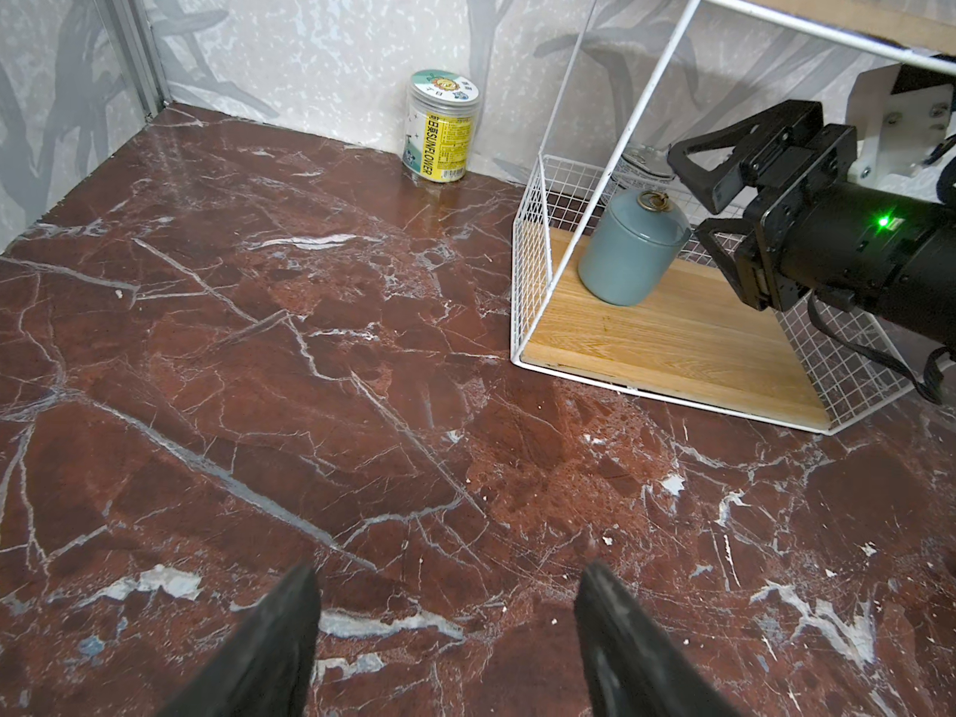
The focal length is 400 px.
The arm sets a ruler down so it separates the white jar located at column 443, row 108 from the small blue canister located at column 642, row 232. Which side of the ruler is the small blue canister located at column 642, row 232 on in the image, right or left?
right

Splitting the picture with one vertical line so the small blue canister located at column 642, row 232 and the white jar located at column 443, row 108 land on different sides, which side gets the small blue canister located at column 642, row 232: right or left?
right

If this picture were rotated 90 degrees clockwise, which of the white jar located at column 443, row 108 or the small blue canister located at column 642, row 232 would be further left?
the small blue canister

